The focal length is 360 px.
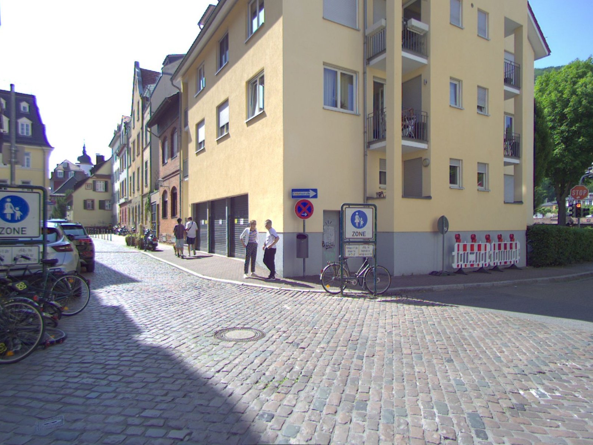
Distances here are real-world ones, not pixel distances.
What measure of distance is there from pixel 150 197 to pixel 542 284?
1079 inches

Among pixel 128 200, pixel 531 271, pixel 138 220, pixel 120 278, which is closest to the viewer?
pixel 120 278

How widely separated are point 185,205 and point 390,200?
527 inches

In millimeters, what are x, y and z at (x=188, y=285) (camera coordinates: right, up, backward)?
(-2630, -1466, -8811)

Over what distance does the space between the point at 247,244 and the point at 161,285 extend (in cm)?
289

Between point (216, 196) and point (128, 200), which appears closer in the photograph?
point (216, 196)

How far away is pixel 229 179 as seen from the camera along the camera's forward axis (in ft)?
47.3

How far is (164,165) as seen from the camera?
24463 millimetres

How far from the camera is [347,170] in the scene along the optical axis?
12257mm

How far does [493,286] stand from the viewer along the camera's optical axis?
10.1 meters

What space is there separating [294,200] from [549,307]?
6617mm

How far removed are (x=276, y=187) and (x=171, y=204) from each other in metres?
14.6

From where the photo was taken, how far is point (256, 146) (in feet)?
40.4

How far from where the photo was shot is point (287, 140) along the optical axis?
11.0 metres

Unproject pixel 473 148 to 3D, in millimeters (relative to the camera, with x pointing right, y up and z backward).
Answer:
(6579, 2667, -13772)

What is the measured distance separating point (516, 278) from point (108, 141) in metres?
61.2

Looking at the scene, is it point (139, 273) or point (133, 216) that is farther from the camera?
point (133, 216)

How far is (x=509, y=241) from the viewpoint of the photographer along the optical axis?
14510 millimetres

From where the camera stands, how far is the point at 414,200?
39.6ft

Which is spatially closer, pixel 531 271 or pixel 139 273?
pixel 139 273

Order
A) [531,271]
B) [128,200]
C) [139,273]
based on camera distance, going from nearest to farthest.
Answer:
[139,273], [531,271], [128,200]

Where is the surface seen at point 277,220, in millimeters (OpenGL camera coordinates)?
(-582, 58, -11081)

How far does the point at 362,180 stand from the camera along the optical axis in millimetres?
12517
